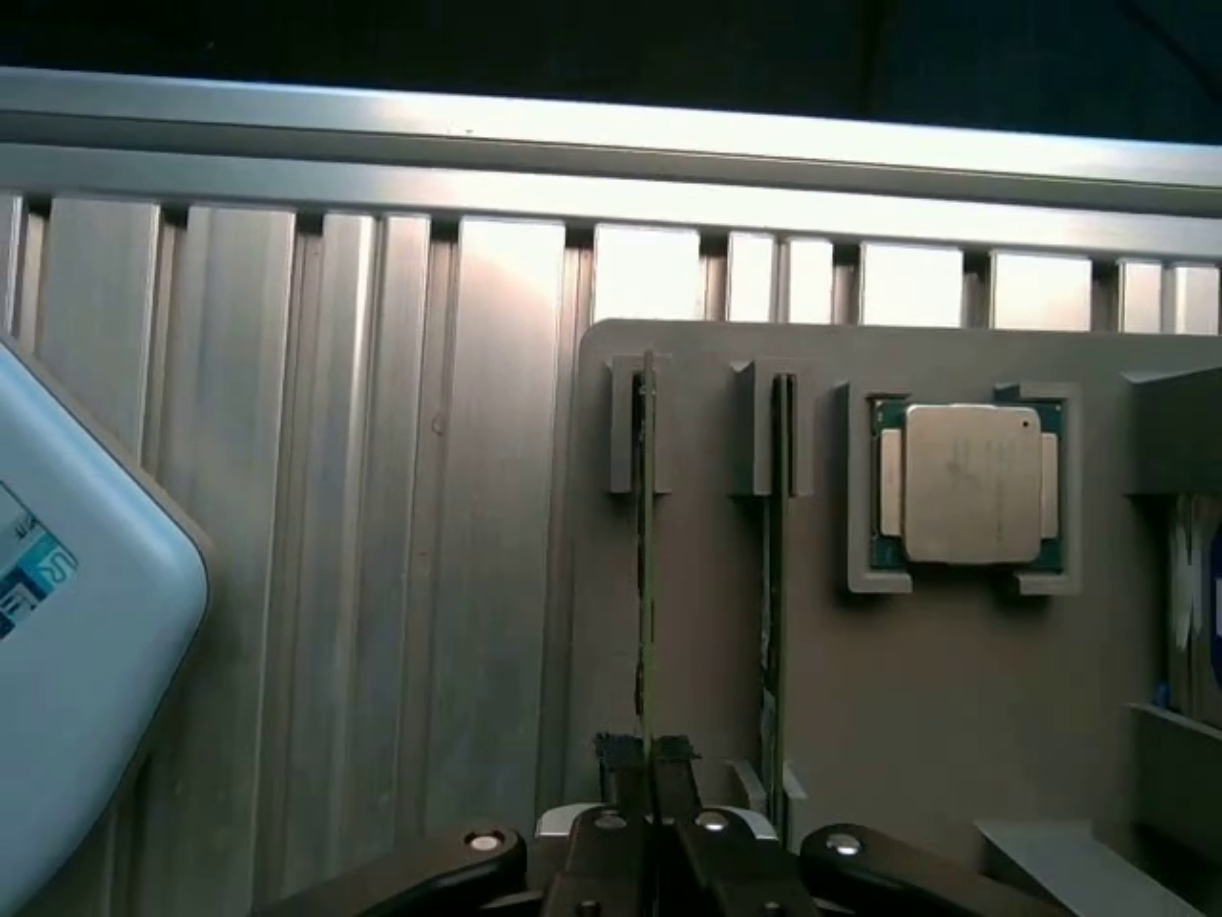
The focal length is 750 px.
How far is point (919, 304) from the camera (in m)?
0.22
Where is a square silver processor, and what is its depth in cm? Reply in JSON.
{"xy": [974, 457], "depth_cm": 20.0}
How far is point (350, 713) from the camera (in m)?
0.22
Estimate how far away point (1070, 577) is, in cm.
20.3
